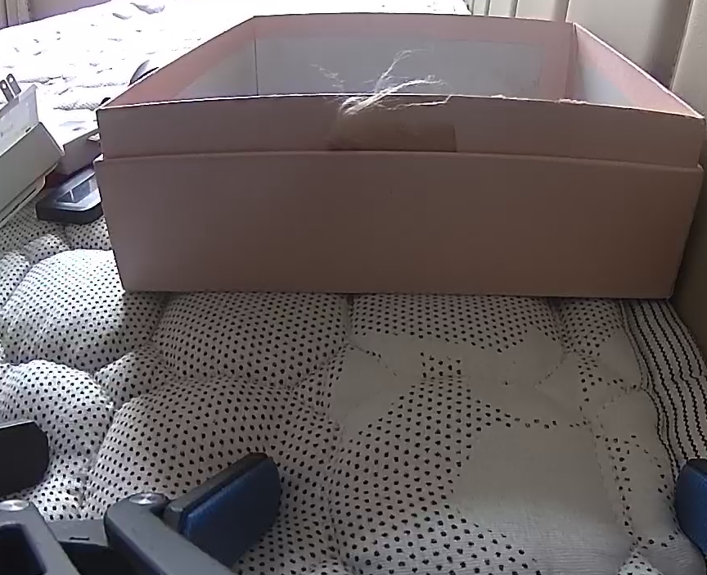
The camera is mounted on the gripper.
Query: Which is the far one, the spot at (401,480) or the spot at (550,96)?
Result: the spot at (550,96)
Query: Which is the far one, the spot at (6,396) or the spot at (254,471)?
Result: the spot at (6,396)
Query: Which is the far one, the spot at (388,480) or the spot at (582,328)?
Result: the spot at (582,328)
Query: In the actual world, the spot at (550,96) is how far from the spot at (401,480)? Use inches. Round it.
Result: about 11 inches
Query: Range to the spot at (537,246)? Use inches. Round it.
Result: about 8 inches
